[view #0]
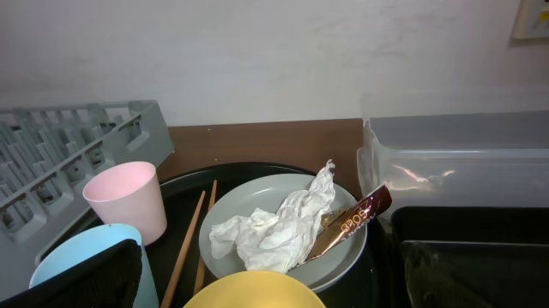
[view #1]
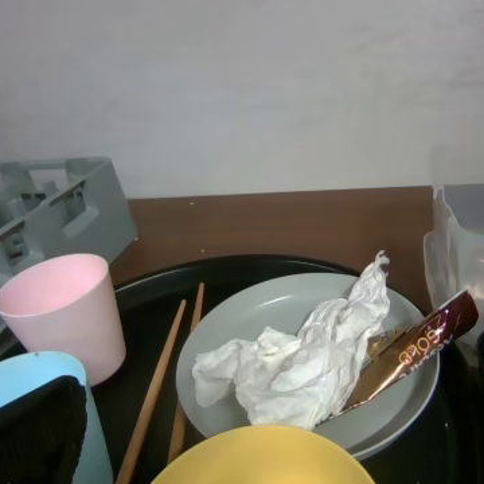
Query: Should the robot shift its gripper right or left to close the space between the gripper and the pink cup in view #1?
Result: Left.
